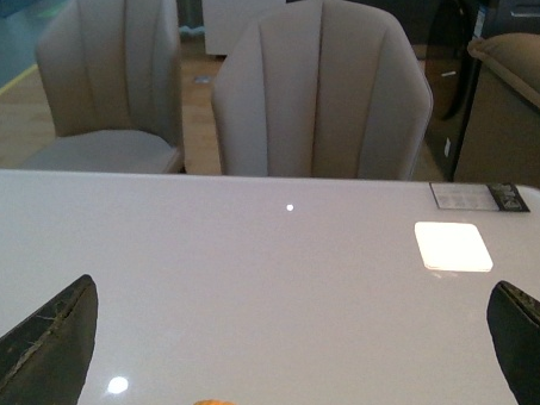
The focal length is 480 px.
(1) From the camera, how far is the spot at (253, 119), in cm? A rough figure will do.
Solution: About 101 centimeters.
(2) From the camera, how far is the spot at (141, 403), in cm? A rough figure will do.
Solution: About 46 centimeters.
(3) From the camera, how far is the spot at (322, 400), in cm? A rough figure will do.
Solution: About 47 centimeters.
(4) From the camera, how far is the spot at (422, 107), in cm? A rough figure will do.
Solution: About 92 centimeters.
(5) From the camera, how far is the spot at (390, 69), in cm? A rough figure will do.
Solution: About 97 centimeters.
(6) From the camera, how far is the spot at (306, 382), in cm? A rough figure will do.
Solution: About 49 centimeters.
